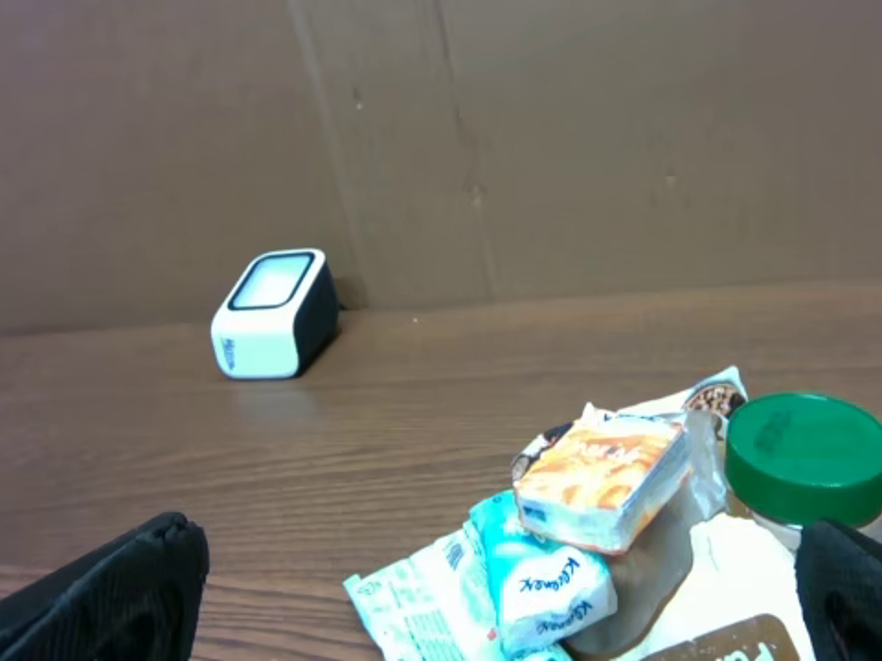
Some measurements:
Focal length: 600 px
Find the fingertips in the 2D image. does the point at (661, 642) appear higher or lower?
lower
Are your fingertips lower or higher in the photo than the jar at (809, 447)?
lower
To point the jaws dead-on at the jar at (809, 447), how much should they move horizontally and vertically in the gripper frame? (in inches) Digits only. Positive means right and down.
4.8, 3.0
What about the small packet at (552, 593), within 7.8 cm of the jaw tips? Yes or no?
no
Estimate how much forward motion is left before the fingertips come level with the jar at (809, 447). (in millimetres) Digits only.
133
